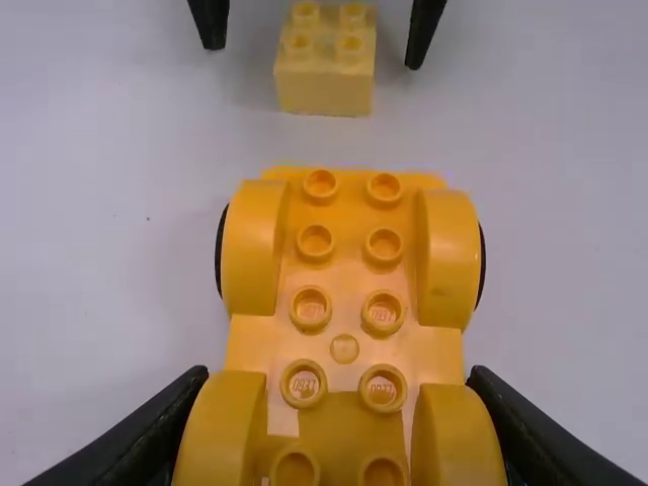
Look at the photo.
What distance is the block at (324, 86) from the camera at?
Approximately 0.128m
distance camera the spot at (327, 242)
Approximately 0.092m
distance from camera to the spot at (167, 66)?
Approximately 0.149m
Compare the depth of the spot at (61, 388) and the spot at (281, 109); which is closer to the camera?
The spot at (61, 388)
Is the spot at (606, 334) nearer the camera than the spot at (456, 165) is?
Yes
